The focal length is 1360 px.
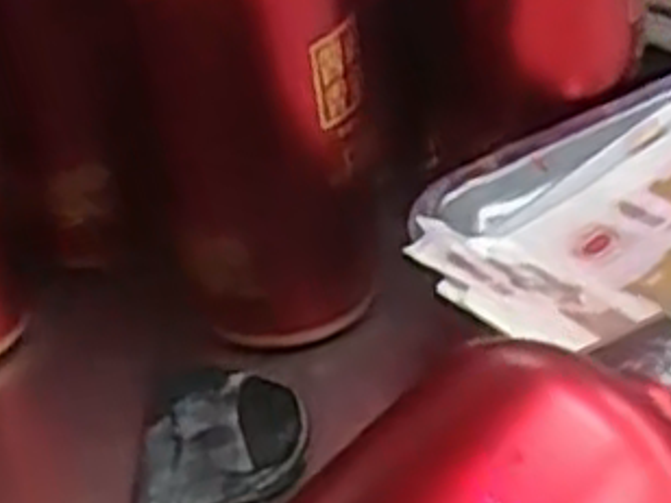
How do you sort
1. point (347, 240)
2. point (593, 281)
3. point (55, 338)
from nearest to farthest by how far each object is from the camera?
point (593, 281), point (347, 240), point (55, 338)

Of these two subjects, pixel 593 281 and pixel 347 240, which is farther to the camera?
pixel 347 240

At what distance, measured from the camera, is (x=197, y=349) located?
1.721 ft

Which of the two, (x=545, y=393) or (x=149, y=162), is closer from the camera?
(x=545, y=393)

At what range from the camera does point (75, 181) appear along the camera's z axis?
1.788 feet

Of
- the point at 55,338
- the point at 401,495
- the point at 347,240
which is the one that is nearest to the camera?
the point at 401,495

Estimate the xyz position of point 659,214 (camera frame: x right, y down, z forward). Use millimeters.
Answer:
(111, -13, 471)

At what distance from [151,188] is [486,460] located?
0.30 metres

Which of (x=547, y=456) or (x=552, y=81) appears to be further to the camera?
(x=552, y=81)

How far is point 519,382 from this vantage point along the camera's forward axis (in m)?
0.28

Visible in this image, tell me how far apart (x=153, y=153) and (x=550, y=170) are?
153 millimetres

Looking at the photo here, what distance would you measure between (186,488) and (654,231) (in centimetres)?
17.9

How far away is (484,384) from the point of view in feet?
0.92

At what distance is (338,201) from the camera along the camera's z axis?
491 millimetres

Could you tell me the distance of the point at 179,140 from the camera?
523 mm

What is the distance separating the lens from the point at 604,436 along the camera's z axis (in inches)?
10.84

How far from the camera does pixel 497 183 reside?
478 millimetres

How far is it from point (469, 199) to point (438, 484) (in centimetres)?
21.6

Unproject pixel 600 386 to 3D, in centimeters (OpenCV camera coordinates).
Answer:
(5.4, 2.8, 28.2)

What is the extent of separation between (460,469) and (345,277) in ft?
0.80

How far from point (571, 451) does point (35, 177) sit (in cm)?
32.2

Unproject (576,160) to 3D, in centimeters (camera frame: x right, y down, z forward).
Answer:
(8.7, -3.3, 49.6)

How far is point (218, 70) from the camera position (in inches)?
19.08
